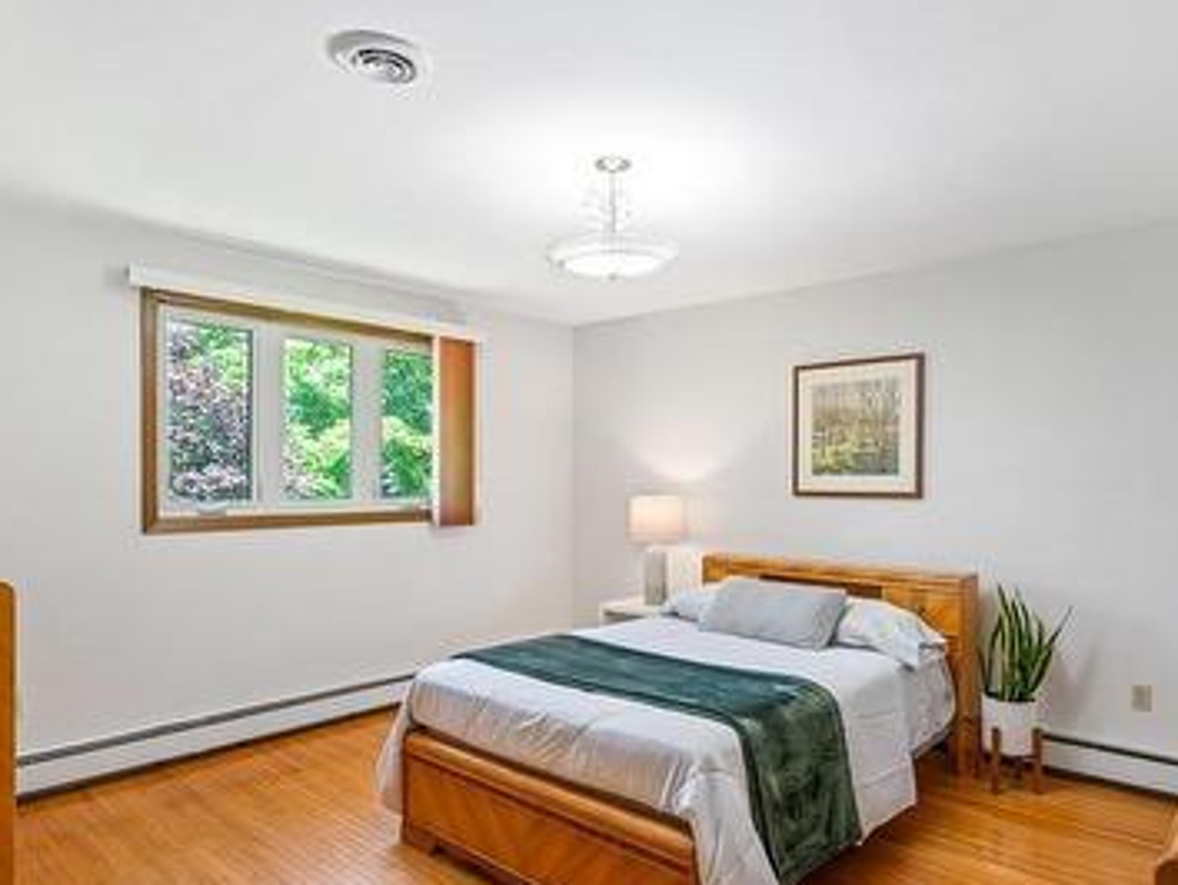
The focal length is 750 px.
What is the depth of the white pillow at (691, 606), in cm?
377.9
